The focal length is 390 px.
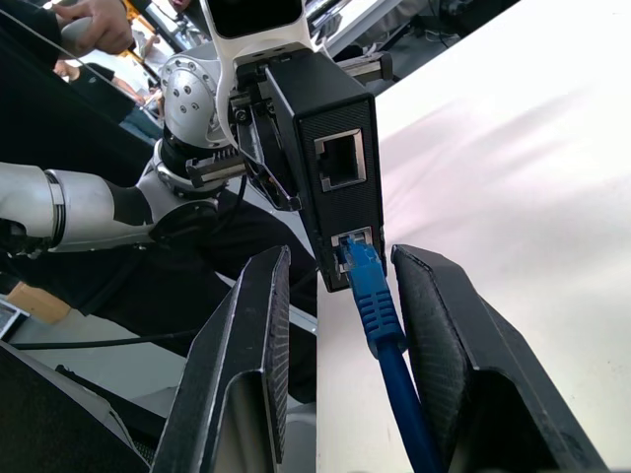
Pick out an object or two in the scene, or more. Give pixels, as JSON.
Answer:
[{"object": "blue Ethernet cable", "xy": [380, 314]}]

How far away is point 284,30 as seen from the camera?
0.155 metres

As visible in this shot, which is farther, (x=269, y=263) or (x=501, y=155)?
(x=501, y=155)

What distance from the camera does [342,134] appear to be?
10.3cm

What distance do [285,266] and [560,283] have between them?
7.41 inches

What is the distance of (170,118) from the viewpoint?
10.85 inches

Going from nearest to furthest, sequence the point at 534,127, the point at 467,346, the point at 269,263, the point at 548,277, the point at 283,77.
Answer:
1. the point at 467,346
2. the point at 269,263
3. the point at 283,77
4. the point at 548,277
5. the point at 534,127

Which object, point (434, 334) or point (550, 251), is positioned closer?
point (434, 334)

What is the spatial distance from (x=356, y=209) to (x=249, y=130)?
0.071 m

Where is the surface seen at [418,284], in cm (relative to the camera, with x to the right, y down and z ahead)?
(2.2, 1.0, 8.1)

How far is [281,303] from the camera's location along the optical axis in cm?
7.9

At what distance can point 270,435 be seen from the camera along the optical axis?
66 millimetres

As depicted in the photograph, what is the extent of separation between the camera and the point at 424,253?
0.090 meters

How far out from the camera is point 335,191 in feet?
0.363

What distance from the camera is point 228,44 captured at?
15.5cm

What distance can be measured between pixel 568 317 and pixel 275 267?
18.5cm

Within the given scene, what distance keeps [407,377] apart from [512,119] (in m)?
0.317

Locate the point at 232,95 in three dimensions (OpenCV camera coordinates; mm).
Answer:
(-33, -60, 164)
